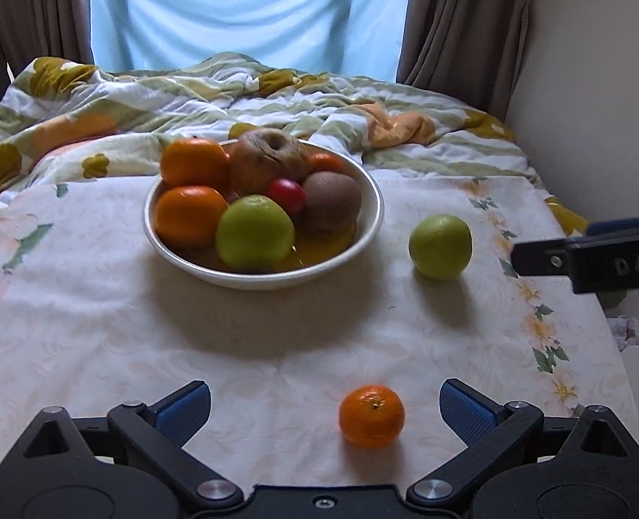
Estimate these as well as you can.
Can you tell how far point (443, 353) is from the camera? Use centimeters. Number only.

23.4

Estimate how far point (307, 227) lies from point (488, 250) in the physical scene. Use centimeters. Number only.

17.0

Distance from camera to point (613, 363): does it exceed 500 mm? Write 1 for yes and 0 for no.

0

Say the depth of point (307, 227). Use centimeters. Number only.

27.5

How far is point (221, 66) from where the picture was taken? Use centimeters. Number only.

106.2

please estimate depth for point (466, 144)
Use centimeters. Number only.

85.6

